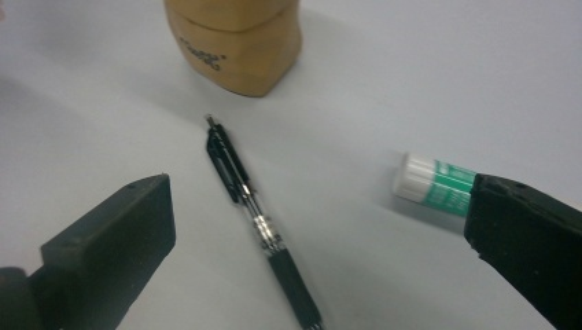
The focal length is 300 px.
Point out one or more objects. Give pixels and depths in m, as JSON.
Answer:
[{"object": "wooden cup", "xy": [235, 41], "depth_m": 0.156}, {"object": "green-and-white glue stick", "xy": [431, 180], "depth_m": 0.148}, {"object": "black pen", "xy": [257, 215], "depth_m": 0.161}]

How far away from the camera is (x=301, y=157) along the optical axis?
0.599 ft

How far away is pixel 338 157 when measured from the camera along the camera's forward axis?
0.596ft

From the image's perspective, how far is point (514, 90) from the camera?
19.7cm

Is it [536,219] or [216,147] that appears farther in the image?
[216,147]

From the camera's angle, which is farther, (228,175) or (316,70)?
(316,70)

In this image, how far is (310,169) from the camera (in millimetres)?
179

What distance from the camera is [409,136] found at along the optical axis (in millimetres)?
186

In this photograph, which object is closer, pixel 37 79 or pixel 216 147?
pixel 216 147

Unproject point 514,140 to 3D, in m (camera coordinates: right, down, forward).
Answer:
(0.137, -0.014, 0.182)

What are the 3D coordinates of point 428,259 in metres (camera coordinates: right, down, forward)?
(0.073, 0.050, 0.156)

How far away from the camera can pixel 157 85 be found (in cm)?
20.9

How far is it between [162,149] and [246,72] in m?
0.072

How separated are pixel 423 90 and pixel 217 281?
0.175m

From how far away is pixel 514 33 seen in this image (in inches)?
8.53

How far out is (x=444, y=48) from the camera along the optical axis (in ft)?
0.701

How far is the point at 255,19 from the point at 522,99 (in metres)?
0.177

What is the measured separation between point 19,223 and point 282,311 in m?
0.159
